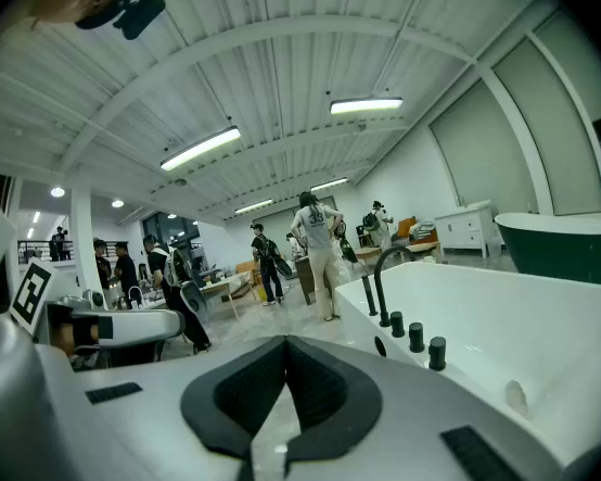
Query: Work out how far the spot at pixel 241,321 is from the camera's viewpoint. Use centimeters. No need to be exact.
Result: ~256 centimeters.
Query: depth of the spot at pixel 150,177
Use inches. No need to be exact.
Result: ~85 inches.
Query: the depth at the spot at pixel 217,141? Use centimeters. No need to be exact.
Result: ~182 centimeters.
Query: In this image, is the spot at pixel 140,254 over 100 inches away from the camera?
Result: Yes.
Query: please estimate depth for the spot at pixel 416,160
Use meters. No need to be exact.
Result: ~3.31 meters.
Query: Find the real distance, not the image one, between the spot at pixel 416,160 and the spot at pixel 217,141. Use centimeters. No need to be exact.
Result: ~409 centimeters.
